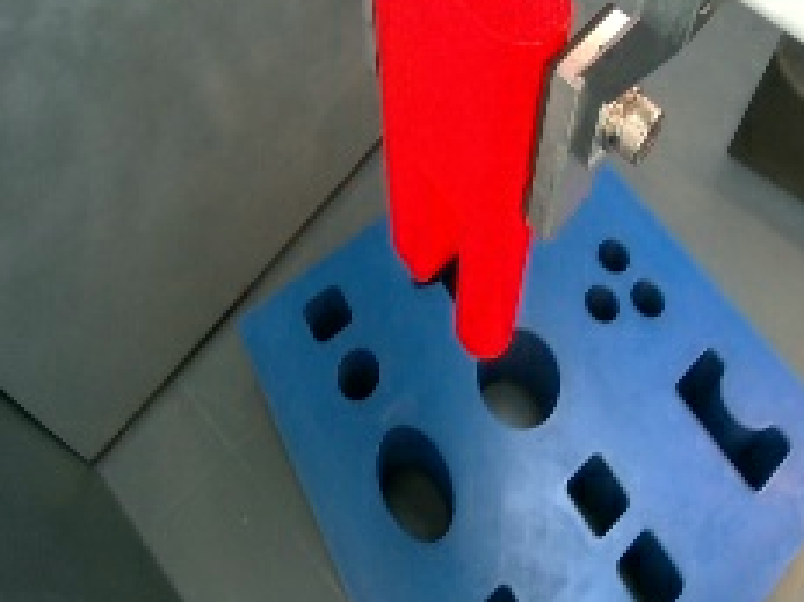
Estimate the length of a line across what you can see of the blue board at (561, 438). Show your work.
Actual span ≈ 23.8 cm
Opposite edges: (325, 539), (770, 351)
Apparent span = √((770 − 325)² + (539 − 351)²) = 483 px
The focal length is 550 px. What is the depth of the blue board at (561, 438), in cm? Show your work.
Depth = focal length × actual span / apparent span = 550 × 23.8 / 483 = 27.1 cm
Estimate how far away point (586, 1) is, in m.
0.506
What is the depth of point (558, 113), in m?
0.109
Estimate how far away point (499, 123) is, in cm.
11.8
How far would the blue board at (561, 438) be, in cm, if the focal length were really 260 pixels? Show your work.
Depth = focal length × actual span / apparent span = 260 × 23.8 / 483 = 12.8 cm
